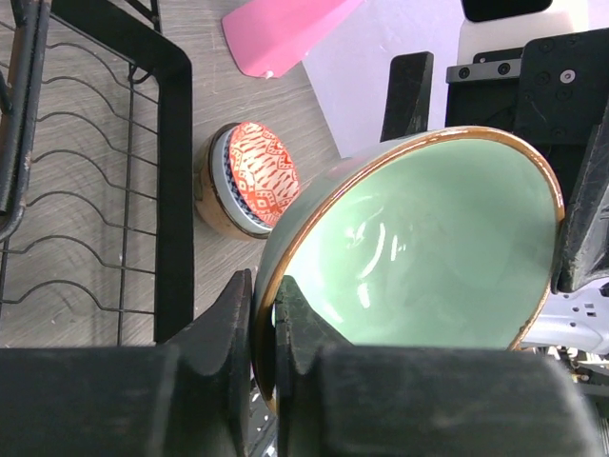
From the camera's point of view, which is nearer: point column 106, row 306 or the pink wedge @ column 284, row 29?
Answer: point column 106, row 306
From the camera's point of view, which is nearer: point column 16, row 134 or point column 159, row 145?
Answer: point column 16, row 134
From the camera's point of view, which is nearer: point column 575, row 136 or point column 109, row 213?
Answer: point column 575, row 136
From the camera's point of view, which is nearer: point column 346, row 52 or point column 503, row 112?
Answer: point column 503, row 112
